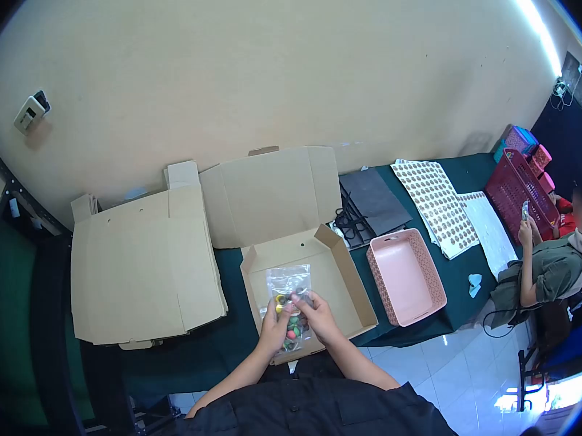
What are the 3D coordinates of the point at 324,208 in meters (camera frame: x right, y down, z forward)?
(0.124, -0.037, 0.813)

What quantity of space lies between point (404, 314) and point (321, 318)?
37.3 centimetres

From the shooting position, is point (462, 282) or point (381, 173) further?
point (381, 173)

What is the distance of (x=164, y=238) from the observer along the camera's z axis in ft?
1.653

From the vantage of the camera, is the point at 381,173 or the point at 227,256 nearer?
the point at 227,256

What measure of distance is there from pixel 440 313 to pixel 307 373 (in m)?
0.550

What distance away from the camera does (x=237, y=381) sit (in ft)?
1.136

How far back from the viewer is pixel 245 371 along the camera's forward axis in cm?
36.1

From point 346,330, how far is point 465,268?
0.594 meters

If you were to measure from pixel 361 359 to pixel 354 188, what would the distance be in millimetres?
648

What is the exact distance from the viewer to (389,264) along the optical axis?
701mm

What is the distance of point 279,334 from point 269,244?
1.313 feet

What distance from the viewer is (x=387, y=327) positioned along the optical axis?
2.113 ft

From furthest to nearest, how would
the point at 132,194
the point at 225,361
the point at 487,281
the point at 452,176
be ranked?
the point at 452,176, the point at 487,281, the point at 132,194, the point at 225,361

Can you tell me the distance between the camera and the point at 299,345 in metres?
0.587

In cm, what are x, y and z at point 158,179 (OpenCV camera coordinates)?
(-44.1, -13.0, 64.2)

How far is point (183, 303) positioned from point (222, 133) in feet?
1.723

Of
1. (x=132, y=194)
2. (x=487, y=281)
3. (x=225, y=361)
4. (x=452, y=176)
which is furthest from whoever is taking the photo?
(x=452, y=176)

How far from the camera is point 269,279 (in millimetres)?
454

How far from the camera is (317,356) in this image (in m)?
0.481

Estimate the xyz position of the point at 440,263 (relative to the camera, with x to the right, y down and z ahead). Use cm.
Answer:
(59.4, 17.8, 72.9)

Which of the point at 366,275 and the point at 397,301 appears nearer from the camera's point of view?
the point at 397,301

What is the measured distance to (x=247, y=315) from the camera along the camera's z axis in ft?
2.060
